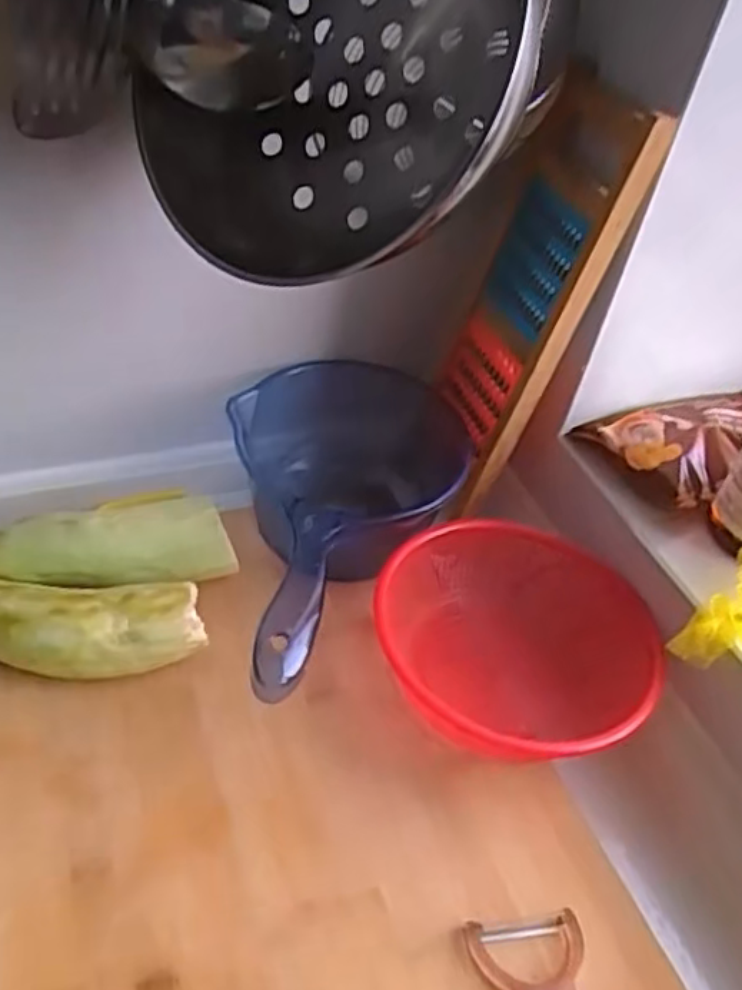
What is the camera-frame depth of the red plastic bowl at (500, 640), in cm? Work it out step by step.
Edges: (377, 640), (661, 640)
True size across the view ≈ 18.3 cm
Apparent size = 661 − 377 = 284 px
Focal length ≈ 850 px
Distance from the camera = focal length × true size / apparent size = 850 × 18.3 / 284 = 54.8 cm
